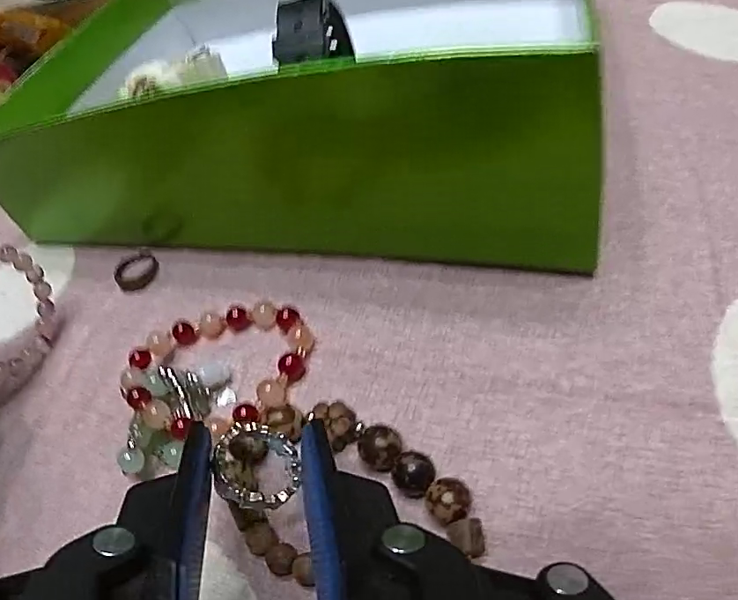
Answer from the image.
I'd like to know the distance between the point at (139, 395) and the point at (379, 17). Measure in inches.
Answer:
10.4 in
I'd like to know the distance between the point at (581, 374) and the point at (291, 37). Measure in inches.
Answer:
6.0 in
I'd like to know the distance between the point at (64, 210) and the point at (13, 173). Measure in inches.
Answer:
1.2 in
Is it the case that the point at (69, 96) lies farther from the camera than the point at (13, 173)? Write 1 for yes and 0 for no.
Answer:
1
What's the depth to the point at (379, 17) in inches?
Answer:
11.9 in
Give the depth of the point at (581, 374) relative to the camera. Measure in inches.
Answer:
5.5 in
